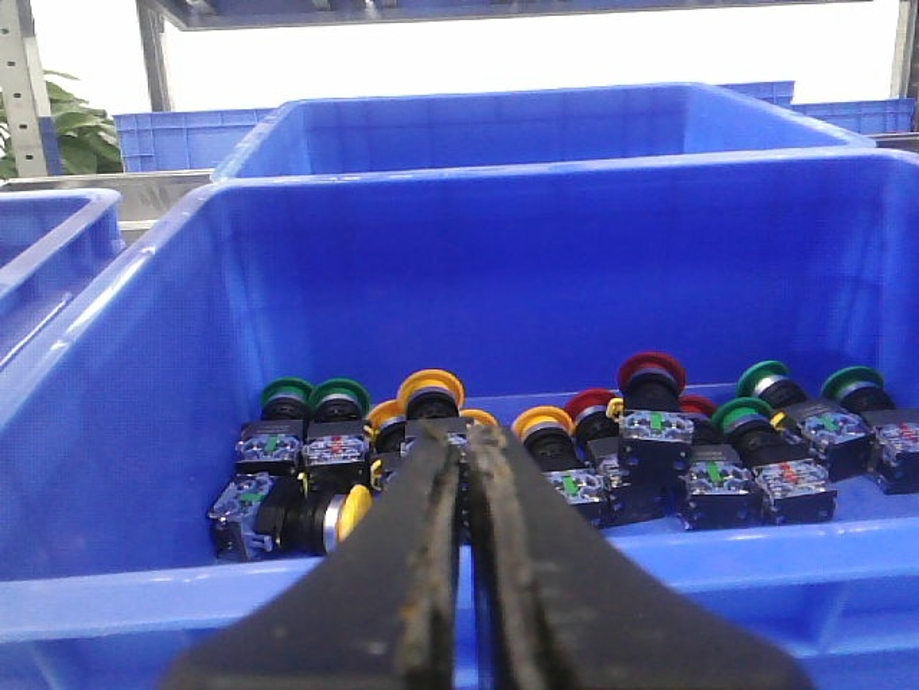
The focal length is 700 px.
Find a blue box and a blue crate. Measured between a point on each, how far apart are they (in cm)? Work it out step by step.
Blue box: at (158, 140), depth ≈ 141.1 cm
Blue crate: at (310, 137), depth ≈ 72.6 cm
Gap across the image ≈ 47.6 cm
Depth gap = 141.1 - 72.6 = 68.5 cm
Straight-line distance = sqrt(gap across the image^2 + depth gap^2) = sqrt(47.6^2 + 68.5^2) = 83.4 cm
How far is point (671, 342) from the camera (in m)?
0.477
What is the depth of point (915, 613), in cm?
18.8
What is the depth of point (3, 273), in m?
0.305
